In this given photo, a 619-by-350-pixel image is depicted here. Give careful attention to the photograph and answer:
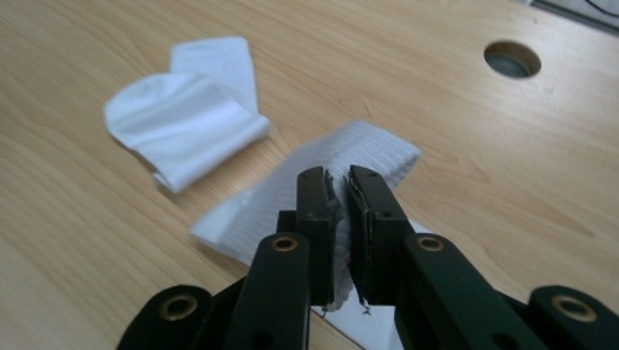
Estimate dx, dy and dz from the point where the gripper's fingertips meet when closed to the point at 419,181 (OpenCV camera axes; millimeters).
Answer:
(72, -2, 118)

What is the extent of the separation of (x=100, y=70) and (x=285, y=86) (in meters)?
0.168

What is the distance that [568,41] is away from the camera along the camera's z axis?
29.6cm

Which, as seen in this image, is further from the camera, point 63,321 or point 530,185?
point 530,185

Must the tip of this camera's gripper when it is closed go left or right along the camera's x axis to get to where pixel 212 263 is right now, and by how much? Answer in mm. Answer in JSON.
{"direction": "left", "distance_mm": 71}

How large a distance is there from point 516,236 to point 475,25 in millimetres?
212

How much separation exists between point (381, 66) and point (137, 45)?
0.745 feet

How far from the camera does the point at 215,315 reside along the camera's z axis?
2.28 inches

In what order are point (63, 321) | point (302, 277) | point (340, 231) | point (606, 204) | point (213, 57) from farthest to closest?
point (213, 57) > point (606, 204) > point (63, 321) > point (340, 231) > point (302, 277)

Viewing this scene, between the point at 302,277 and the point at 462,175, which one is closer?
the point at 302,277

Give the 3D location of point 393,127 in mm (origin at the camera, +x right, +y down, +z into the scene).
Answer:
(67, -37, 252)

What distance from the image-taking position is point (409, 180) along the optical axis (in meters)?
0.231

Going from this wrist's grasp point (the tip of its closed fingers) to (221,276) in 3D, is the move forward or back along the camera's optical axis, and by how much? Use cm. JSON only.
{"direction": "forward", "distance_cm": 8.8}

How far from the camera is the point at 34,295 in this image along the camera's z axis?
19.6 cm

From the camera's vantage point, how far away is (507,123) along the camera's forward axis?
25.4 centimetres

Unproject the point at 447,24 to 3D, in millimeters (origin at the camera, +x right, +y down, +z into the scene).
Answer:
(135, -147, 308)

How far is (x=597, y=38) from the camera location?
298mm

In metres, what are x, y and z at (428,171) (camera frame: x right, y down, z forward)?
(0.088, -0.002, 0.234)

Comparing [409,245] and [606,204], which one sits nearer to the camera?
[409,245]

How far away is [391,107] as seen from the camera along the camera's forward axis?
0.858ft

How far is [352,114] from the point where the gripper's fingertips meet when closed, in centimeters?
15.9

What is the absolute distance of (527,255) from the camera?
20.5 centimetres

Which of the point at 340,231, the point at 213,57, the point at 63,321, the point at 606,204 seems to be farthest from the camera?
the point at 213,57

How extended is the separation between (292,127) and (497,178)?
0.517ft

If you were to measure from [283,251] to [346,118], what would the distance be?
201 millimetres

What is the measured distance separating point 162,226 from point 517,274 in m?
0.234

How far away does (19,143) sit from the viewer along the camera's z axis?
0.810 feet
